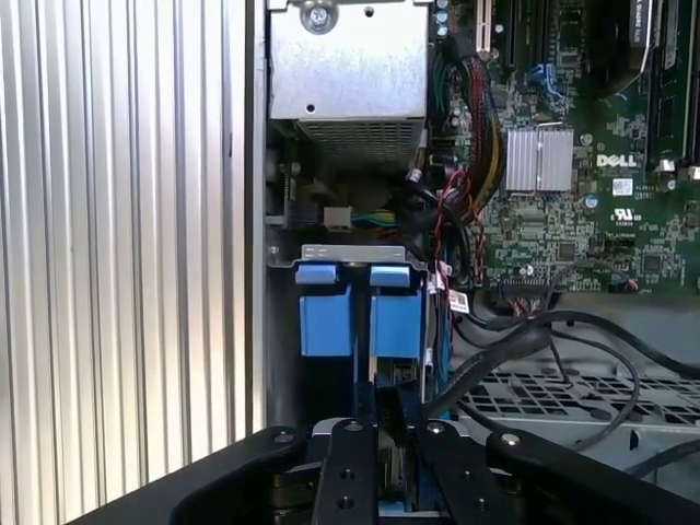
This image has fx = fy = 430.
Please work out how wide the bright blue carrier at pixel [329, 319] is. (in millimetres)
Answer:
22 millimetres
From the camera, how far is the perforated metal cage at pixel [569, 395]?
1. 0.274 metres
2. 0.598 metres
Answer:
1
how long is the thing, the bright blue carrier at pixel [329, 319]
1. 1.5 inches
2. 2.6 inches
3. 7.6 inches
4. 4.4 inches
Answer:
1
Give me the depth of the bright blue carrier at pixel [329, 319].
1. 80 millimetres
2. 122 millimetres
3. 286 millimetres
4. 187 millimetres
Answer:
4
